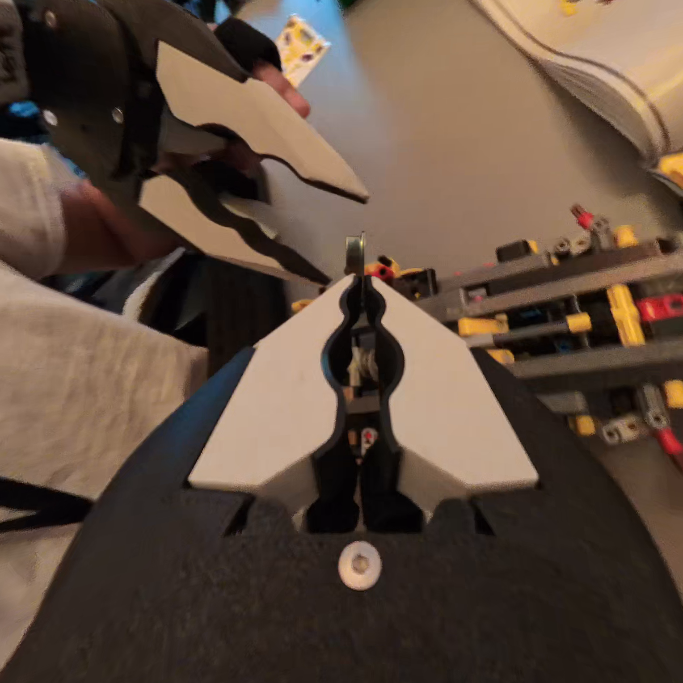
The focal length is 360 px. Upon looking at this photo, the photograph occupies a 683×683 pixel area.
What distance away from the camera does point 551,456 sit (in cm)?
6.7

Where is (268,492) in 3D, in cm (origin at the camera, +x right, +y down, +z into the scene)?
(-1.2, 2.6, 6.7)

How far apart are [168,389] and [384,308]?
0.974ft

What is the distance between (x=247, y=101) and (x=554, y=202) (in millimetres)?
189

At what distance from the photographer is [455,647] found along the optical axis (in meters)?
0.044

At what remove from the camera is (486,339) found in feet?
0.543

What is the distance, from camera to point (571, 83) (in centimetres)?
20.7

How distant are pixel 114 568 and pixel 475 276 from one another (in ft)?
0.549

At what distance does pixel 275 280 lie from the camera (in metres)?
0.346

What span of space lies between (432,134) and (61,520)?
385mm

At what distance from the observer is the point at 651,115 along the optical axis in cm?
15.7

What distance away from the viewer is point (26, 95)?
0.555ft

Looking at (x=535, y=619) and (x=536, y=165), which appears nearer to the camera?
(x=535, y=619)

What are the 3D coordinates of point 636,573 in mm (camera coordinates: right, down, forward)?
(43, 33, 52)

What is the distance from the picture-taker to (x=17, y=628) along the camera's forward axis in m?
0.227

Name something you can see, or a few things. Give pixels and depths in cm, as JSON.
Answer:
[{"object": "thin flat metallic disc", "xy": [356, 252], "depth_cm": 15.0}, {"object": "open instruction booklet", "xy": [634, 41], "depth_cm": 16.9}]

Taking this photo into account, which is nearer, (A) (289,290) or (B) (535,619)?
(B) (535,619)

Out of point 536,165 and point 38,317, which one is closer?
point 536,165
